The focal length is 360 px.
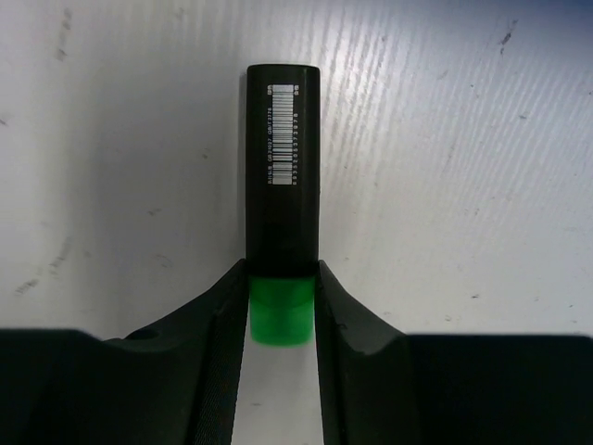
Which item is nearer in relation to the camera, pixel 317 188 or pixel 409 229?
pixel 317 188

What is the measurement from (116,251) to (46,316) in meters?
0.045

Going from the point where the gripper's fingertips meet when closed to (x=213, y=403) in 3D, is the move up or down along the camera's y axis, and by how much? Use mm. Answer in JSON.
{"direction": "down", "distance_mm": 21}

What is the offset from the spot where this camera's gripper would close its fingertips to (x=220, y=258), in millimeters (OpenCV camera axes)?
(-25, -4, 2)

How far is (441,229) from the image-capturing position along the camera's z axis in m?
0.156

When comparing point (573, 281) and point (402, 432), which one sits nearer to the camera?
point (402, 432)

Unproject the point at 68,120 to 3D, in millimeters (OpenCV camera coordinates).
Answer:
(-81, -38, 127)

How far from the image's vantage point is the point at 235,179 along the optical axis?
14.0cm

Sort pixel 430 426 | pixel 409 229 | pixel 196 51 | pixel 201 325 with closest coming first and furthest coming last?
pixel 430 426 → pixel 201 325 → pixel 196 51 → pixel 409 229

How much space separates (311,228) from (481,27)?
0.309 feet

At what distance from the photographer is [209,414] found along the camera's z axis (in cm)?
7.5

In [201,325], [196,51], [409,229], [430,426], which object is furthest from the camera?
[409,229]

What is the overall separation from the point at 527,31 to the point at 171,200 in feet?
0.479

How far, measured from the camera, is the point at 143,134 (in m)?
0.131

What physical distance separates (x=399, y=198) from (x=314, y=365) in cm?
9.0

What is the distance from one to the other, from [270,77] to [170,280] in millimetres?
91

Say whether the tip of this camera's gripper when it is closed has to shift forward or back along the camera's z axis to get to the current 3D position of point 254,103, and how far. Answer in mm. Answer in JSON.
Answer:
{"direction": "back", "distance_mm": 28}

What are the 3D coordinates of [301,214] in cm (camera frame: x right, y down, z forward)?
(0.2, -0.5, 13.0)

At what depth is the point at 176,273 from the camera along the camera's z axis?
0.152m

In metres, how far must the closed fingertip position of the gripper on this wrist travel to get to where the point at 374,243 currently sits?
0.041

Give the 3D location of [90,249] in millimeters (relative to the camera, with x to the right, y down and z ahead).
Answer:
(-83, 9, 145)

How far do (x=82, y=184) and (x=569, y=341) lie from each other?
149 millimetres

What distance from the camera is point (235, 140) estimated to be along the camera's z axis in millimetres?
135

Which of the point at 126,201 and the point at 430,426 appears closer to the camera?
the point at 430,426

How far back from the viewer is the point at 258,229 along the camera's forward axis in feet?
0.427

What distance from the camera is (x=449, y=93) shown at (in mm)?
135

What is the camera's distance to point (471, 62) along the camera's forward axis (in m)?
0.132
